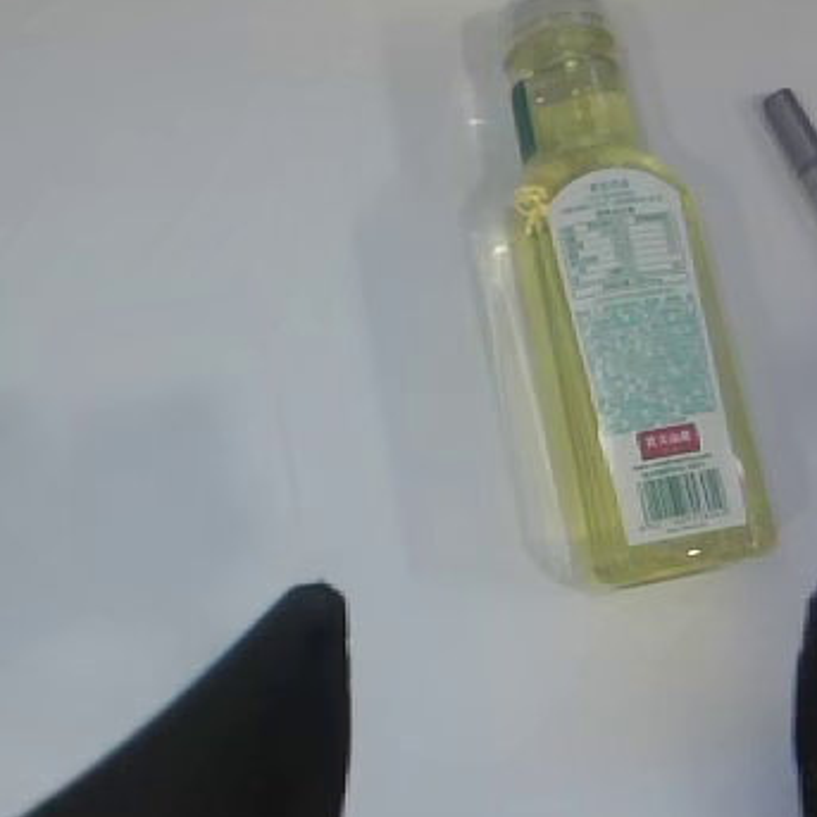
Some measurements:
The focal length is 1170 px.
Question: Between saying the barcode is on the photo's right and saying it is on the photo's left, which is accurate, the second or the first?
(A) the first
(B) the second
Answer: A

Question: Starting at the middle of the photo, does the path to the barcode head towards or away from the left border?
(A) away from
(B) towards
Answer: A

